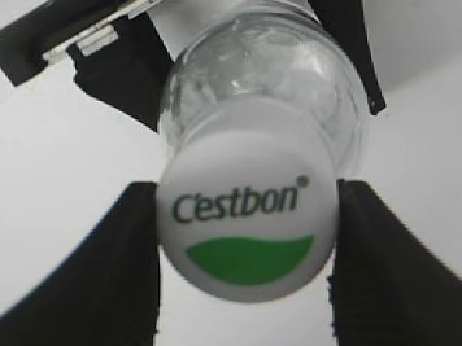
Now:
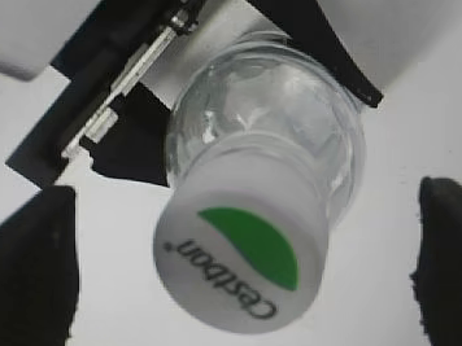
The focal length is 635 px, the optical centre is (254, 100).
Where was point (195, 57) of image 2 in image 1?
[201, 3]
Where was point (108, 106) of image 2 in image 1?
[109, 24]
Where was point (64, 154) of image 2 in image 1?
[45, 56]
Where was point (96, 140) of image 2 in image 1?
[86, 53]
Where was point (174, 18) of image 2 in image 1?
out of view
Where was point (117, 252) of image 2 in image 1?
[58, 168]
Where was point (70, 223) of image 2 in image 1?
on the gripper
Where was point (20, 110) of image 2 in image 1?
out of view
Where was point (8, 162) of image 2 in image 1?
out of view
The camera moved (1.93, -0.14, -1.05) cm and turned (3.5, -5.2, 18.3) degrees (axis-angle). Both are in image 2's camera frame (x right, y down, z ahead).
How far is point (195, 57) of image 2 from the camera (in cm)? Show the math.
Match in image 1: (201, 3)
Lens distortion: small
With the camera's turn undone = (201, 3) rotated by (-3.5, 5.2, -18.3) degrees = (237, 54)
Disparity in x = 237 - 195 = 42 px
Pixels from centre = 237 - 254 = -17 px
Depth = (focal length * move right - pixels from centre * move ahead) / disparity = (635 * 1.93 - (-17) * (-1.05)) / 42 = (1225.55 - 17.85) / 42 = 1207.7 / 42 = 28.8 cm
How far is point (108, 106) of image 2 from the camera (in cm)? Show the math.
Match in image 1: (109, 24)
Lens distortion: small
With the camera's turn undone = (109, 24) rotated by (-3.5, 5.2, -18.3) degrees = (158, 103)
Disparity in x = 158 - 108 = 50 px
Pixels from centre = 158 - 254 = -96 px
Depth = (focal length * move right - pixels from centre * move ahead) / disparity = (635 * 1.93 - (-96) * (-1.05)) / 50 = (1225.55 - 100.8) / 50 = 1124.75 / 50 = 22.5 cm
